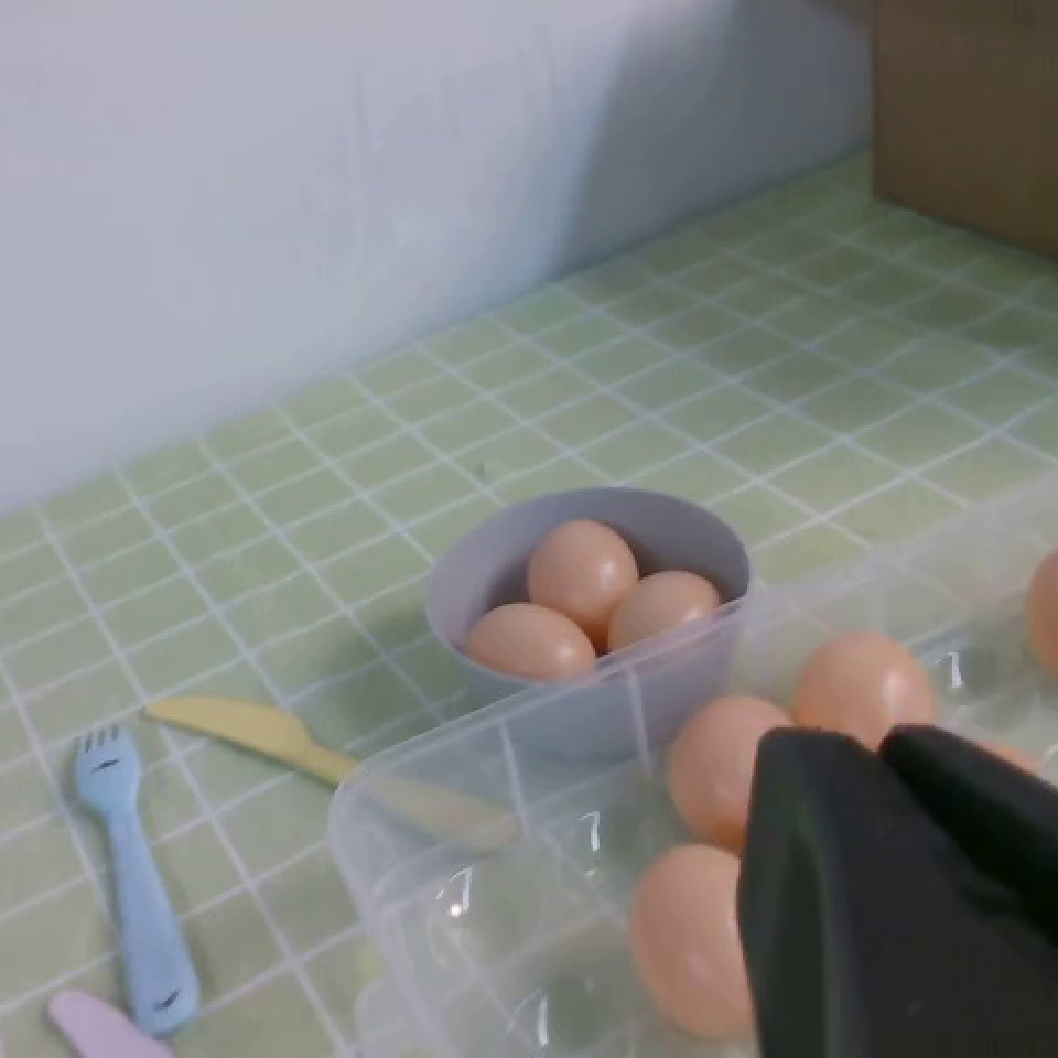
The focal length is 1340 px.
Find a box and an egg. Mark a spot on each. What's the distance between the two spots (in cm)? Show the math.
Box: pixel (962, 67), depth: about 70.4 cm
Egg: pixel (717, 743), depth: about 41.2 cm
Gap across the image: about 37.1 cm
Depth gap = 70.4 - 41.2 = 29.2 cm
Total distance = sqrt(gap across the image^2 + depth gap^2) = sqrt(37.1^2 + 29.2^2) = 47.2 cm
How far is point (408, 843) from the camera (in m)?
0.418
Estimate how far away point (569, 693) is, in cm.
42.2
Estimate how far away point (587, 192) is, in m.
0.794
